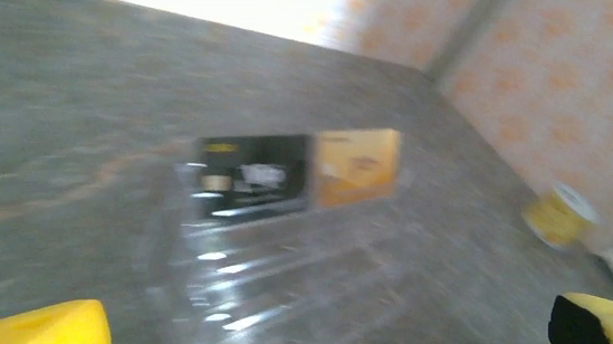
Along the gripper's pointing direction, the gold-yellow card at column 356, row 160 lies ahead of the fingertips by 23.3 centimeters.
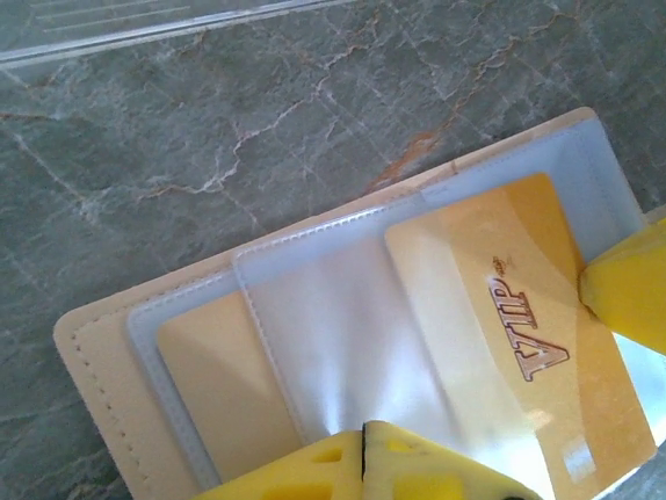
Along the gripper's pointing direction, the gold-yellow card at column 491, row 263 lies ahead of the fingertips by 4.2 centimeters.
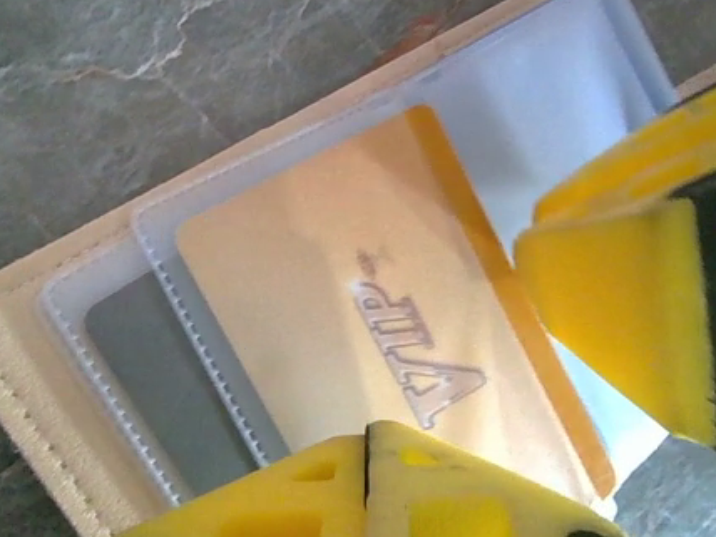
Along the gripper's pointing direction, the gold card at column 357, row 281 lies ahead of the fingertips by 3.2 centimeters.
